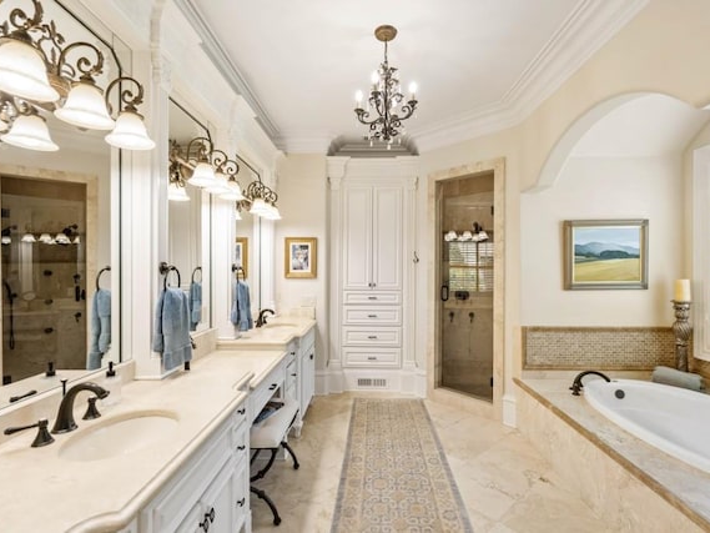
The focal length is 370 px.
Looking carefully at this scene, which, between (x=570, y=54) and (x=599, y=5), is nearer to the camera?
(x=599, y=5)

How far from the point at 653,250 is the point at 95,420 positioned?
409 centimetres

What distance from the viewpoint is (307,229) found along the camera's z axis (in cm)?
421

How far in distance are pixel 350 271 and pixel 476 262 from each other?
4.62 feet

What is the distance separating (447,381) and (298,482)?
212 cm

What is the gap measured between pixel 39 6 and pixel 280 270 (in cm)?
307

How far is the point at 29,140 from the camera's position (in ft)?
4.38

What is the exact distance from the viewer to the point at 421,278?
4157mm

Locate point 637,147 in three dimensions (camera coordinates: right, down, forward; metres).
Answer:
(2.44, -1.03, 3.19)

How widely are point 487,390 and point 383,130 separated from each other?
280 centimetres

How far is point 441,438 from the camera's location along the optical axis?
3118 mm

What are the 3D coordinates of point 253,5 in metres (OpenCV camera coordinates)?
(-0.59, -1.52, 2.18)

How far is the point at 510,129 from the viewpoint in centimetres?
342

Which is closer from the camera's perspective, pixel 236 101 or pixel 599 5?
pixel 599 5

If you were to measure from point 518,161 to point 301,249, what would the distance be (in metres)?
2.37

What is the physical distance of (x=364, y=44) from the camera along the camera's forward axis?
253cm

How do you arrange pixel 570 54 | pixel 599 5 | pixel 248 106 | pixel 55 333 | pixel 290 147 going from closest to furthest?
pixel 55 333 → pixel 599 5 → pixel 570 54 → pixel 248 106 → pixel 290 147

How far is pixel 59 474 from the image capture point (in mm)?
1070

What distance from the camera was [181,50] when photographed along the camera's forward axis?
6.74 feet

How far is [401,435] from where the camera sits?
3.17 meters

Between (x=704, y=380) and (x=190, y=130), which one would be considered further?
(x=704, y=380)

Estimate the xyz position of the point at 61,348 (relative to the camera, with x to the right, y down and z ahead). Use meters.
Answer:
(-1.20, 0.34, 1.54)

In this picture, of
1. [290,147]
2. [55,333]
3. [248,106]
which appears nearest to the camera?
[55,333]
